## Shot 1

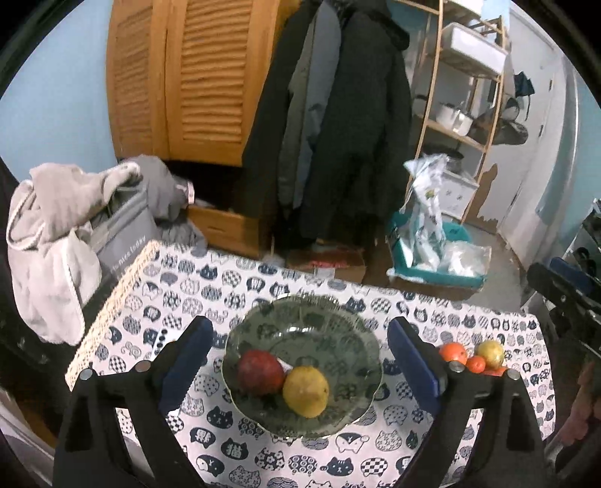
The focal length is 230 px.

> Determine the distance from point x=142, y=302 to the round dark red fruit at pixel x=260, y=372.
28.9 cm
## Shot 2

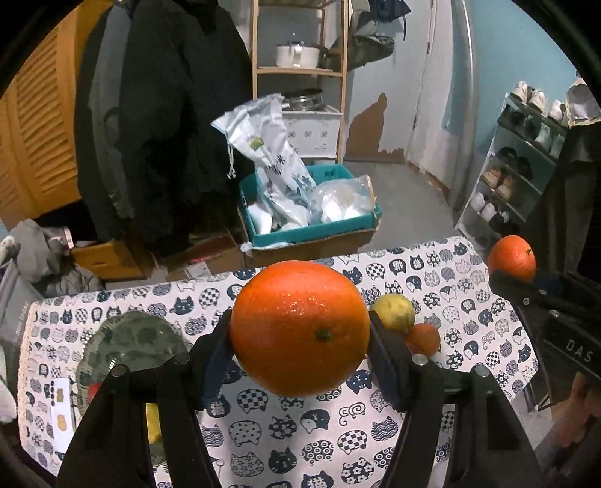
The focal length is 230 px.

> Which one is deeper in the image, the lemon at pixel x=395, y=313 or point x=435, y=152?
point x=435, y=152
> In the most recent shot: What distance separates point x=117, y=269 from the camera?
70.4 cm
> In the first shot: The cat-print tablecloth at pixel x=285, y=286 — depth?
45.0 cm
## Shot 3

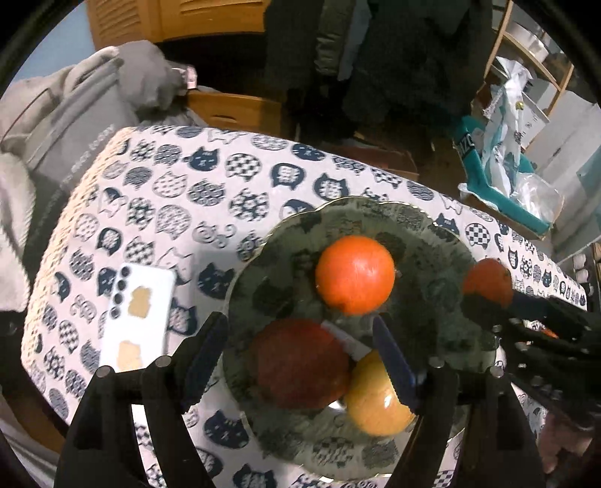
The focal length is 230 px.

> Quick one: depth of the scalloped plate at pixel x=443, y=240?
19.6 cm
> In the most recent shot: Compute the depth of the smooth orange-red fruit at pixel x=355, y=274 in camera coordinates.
17.0 cm
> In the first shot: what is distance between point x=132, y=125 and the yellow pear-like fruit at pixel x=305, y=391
105.1 cm
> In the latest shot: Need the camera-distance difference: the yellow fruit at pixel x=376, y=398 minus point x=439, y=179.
-35.3 cm
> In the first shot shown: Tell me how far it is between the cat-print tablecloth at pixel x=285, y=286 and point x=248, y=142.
41.4 cm
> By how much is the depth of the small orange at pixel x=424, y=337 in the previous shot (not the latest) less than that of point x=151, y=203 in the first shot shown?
33.0 cm
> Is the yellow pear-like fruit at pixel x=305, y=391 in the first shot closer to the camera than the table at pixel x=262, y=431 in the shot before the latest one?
nope
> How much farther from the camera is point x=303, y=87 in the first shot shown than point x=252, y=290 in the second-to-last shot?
36.2 cm
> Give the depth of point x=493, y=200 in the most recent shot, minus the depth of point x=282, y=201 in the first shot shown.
-32.0 cm
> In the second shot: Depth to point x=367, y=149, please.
161.3 cm
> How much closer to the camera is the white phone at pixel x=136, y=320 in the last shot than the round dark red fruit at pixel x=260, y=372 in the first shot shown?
11.1 cm
